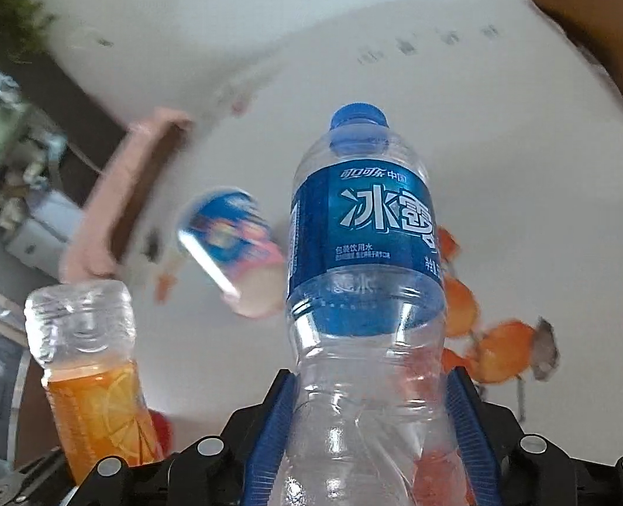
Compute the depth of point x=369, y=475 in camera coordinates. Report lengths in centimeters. 9.0 centimeters
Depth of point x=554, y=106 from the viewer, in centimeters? 30.4 centimeters
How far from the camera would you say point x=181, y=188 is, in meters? 0.617 meters
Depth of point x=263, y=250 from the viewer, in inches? 12.8 inches
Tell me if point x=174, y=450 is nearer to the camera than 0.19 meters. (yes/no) no
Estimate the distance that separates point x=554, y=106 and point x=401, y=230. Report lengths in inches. 13.1 inches
